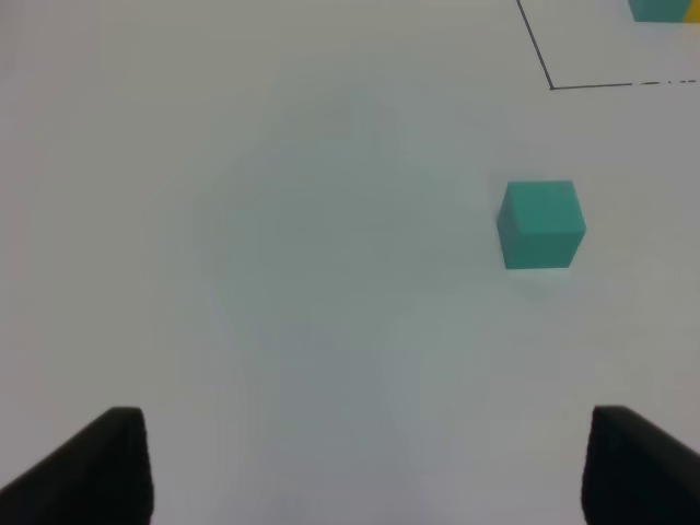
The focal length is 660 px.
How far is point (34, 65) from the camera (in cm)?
46.1
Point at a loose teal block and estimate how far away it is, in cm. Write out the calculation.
Pixel: (541, 224)
Edge pixels: (497, 226), (584, 223)
Size in the image = sqrt((584 - 497)^2 + (226 - 223)^2) = 87 px
True size ≈ 4.9 cm
Distance = focal length * true size / size in the image = 660 * 4.9 / 87 = 37.2 cm
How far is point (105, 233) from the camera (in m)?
0.38
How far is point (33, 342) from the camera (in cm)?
33.8
